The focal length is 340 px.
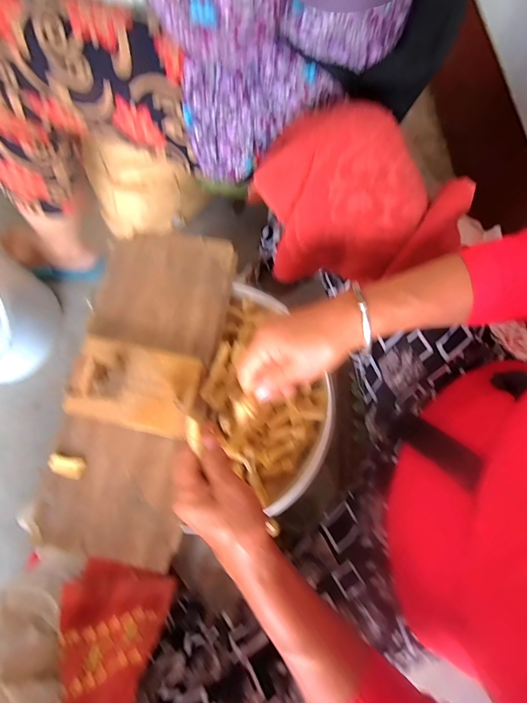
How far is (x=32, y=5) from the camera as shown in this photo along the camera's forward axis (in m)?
0.356

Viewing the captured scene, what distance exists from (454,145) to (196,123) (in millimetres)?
766

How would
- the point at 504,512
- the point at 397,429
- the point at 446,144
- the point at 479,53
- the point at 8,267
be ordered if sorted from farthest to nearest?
the point at 446,144 > the point at 479,53 > the point at 8,267 > the point at 397,429 > the point at 504,512

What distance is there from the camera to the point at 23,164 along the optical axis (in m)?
0.475

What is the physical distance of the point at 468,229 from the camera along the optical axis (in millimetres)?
685

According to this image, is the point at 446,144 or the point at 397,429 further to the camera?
the point at 446,144

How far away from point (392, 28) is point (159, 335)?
18.16 inches

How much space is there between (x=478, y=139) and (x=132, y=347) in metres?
0.929

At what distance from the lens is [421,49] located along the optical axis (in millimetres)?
435

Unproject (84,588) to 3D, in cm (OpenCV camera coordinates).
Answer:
(-23.4, 31.0, 44.7)

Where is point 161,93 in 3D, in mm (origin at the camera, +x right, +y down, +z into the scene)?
(-121, -305, 405)

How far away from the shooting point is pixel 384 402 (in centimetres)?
43.6

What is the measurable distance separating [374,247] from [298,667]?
38.5 centimetres

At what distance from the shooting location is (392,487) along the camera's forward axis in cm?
37.9

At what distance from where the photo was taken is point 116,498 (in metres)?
0.391

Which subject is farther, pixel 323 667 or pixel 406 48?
pixel 406 48

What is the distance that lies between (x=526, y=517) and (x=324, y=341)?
187 mm

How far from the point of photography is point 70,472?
0.390 m

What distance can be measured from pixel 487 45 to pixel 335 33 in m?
0.599

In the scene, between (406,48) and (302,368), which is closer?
(302,368)

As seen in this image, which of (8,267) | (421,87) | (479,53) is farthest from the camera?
(479,53)

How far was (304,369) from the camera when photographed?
30.4 centimetres

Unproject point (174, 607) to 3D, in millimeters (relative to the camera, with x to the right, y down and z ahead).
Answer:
(-115, 333, 444)
